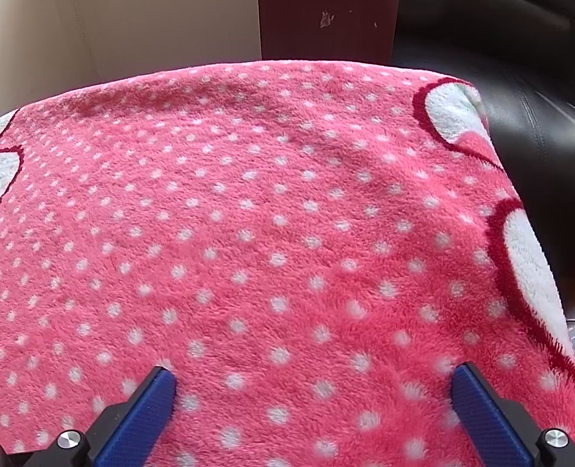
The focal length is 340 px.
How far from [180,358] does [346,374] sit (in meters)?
0.06

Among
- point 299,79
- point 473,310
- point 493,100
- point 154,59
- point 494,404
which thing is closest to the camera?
point 494,404

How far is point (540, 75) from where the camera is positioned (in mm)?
605

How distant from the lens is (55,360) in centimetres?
11.4

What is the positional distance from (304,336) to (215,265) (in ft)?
0.16

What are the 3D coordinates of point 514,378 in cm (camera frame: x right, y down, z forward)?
(7.9, 4.9, 9.2)

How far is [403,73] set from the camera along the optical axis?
0.719ft

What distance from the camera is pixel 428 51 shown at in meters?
0.61

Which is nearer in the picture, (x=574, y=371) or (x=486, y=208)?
(x=574, y=371)

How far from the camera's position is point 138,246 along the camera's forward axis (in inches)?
5.88

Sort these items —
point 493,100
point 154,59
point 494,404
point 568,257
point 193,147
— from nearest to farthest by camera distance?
1. point 494,404
2. point 193,147
3. point 493,100
4. point 568,257
5. point 154,59

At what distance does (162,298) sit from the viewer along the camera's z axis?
13.1cm

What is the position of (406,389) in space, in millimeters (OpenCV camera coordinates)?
(40, 52, 100)

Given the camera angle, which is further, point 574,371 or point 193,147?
point 193,147

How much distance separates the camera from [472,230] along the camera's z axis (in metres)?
0.13

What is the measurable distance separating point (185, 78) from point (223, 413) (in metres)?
0.23

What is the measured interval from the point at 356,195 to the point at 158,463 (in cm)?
14.1

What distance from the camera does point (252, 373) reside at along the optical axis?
0.11 m

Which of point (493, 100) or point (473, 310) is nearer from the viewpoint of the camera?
point (473, 310)

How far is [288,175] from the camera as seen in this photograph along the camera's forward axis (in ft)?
0.56

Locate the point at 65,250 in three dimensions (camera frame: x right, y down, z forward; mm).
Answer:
(-118, 5, 152)

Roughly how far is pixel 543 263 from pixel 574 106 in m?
0.73

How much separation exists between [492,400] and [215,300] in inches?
4.11
